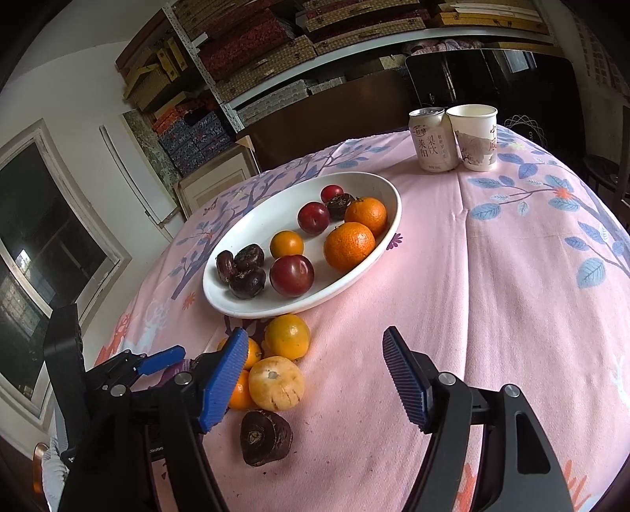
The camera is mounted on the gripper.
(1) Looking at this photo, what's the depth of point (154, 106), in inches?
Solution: about 43.0in
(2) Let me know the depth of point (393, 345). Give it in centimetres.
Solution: about 10.1cm
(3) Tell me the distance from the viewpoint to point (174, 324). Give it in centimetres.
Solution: about 31.1cm
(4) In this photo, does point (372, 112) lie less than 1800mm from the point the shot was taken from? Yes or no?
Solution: yes
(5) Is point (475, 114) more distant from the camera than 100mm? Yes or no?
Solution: yes
